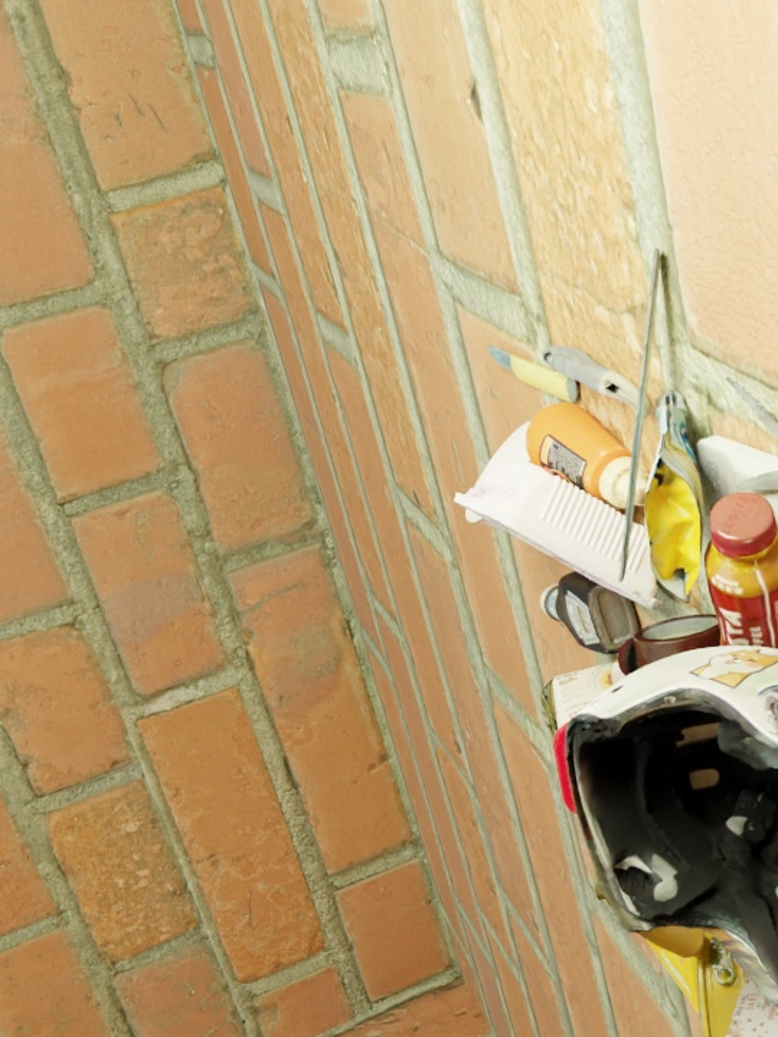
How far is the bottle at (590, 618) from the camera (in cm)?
131.6
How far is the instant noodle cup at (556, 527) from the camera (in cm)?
111.8
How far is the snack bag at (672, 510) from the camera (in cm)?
91.1
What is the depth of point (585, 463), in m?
1.086
